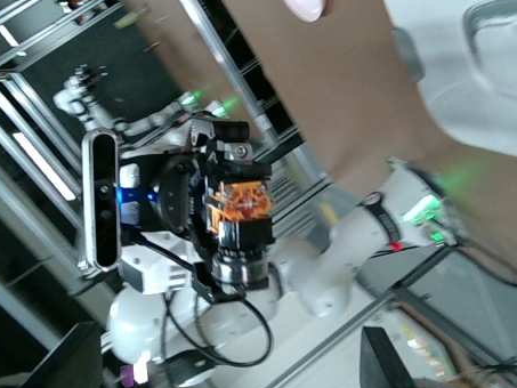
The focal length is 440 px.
The distance separating the switch at (242, 208) from the fingertips is 3.6 inches.
